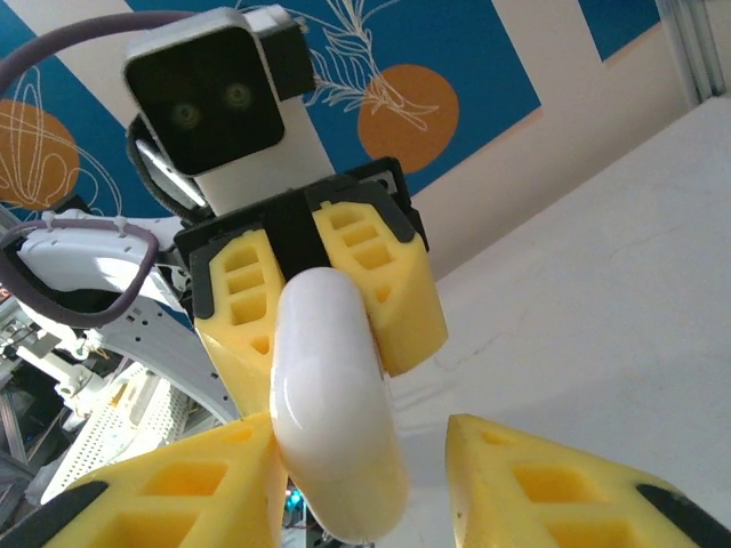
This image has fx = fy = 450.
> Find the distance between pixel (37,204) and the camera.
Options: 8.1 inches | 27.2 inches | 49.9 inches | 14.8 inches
27.2 inches
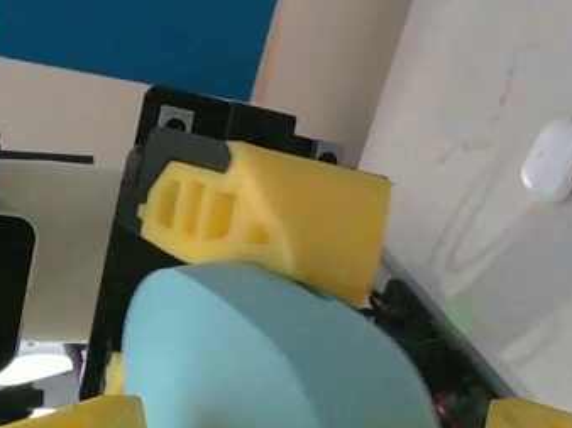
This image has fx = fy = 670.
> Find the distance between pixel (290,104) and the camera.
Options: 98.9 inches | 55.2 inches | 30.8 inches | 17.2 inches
30.8 inches
